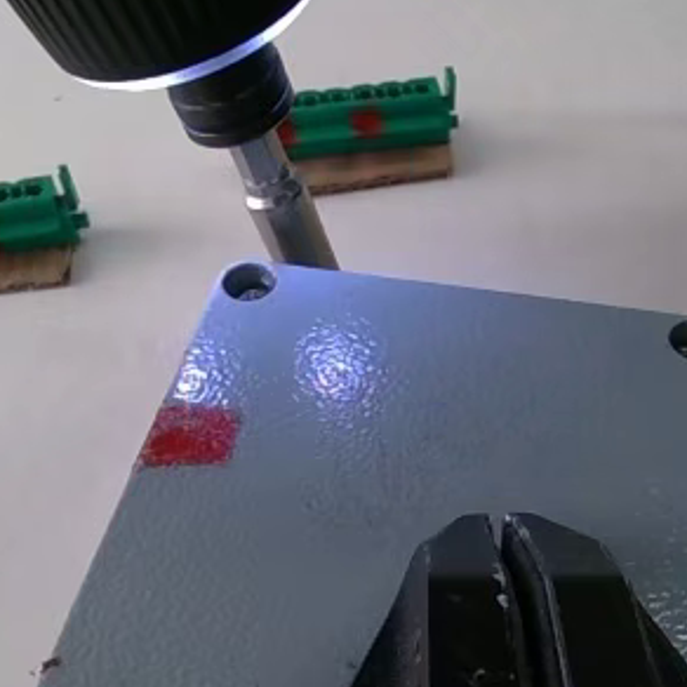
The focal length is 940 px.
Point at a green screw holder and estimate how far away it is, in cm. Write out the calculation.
Location: (396, 114)
Edges: (364, 86), (373, 149)
Size in the image = √((373 − 364)² + (149 − 86)²) = 64 px
Physical size ≈ 1.6 cm
Distance = focal length × physical size / size in the image = 940 × 1.6 / 64 = 23.5 cm
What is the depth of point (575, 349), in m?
0.127
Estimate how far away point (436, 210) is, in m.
0.233
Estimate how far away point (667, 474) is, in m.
0.114
